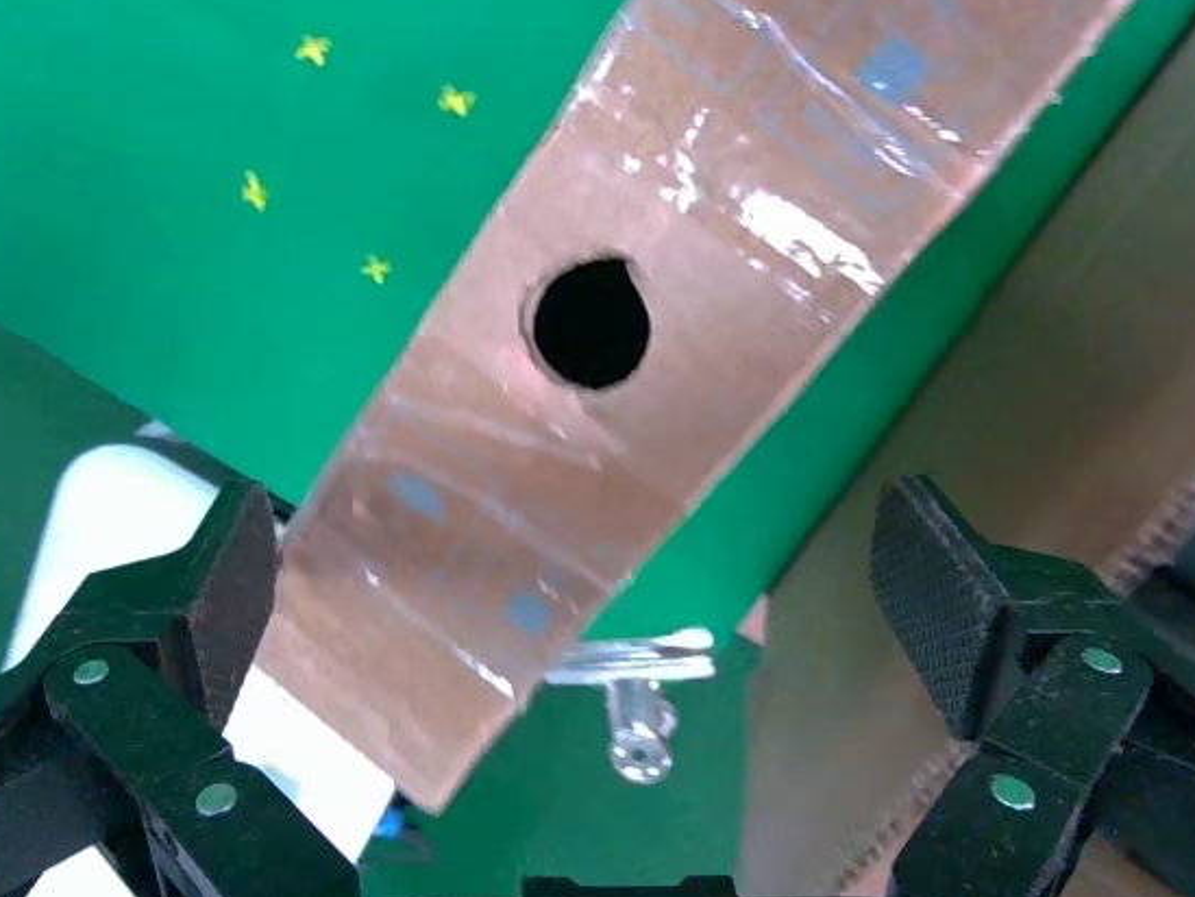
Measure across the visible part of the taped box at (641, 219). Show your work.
Real size ≈ 5.3 cm
Edge pixels: (545, 139), (817, 367)
Apparent size = √((817 - 545)² + (367 - 139)²) = 355 px
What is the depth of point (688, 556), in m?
0.399
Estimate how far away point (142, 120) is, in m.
0.392
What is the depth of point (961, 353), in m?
0.333
